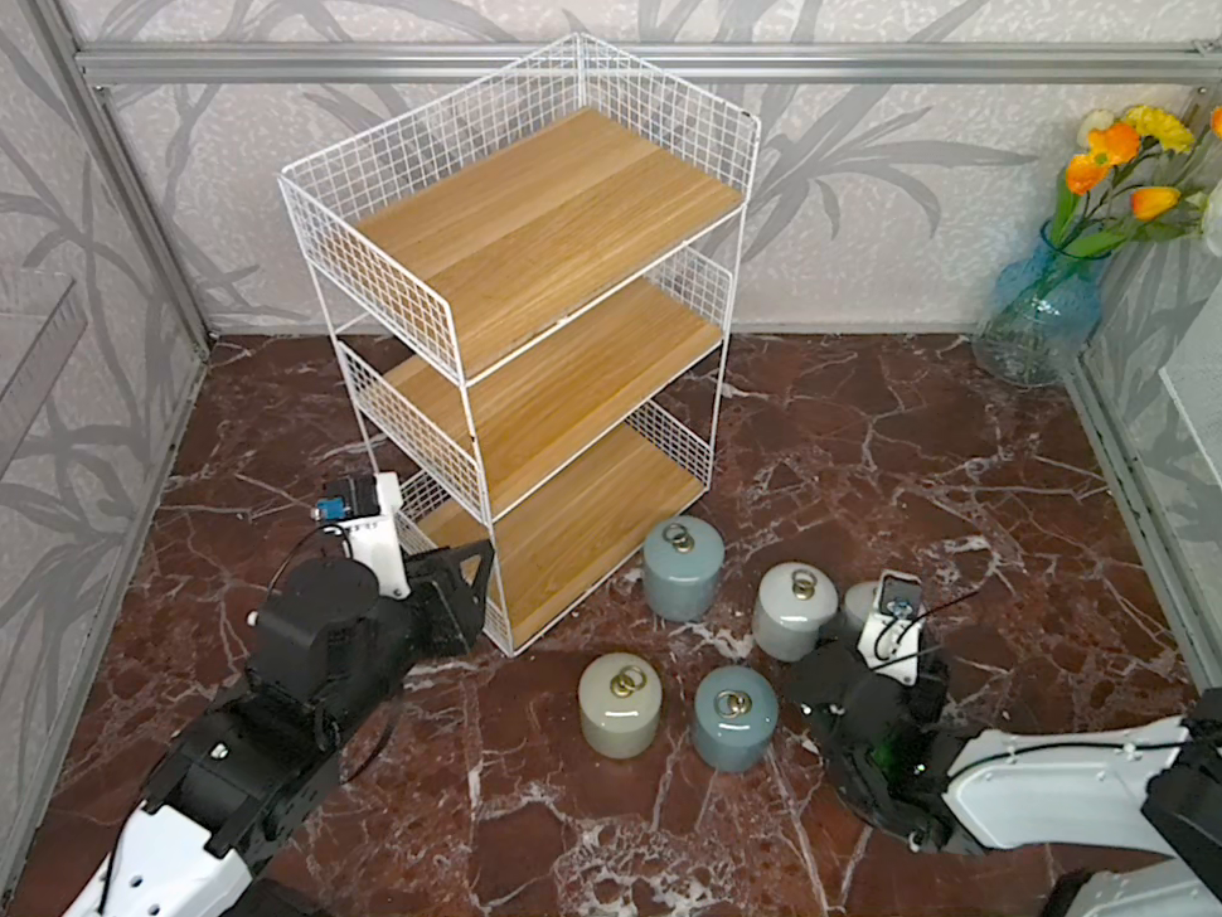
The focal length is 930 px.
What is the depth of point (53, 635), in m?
0.96
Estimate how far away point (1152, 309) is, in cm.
114.5
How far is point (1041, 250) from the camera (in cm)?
107.9
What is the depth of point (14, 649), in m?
0.90
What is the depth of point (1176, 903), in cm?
54.3
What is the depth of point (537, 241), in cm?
72.5
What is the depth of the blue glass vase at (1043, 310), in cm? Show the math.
Real size ≈ 19.9 cm
Edges: (1007, 382), (1079, 238)
Size in pixels = √((1079 − 1007)² + (382 − 238)²) = 161 px
Depth = focal length × real size ÷ size in pixels = 930 × 19.9 ÷ 161 = 115.0 cm
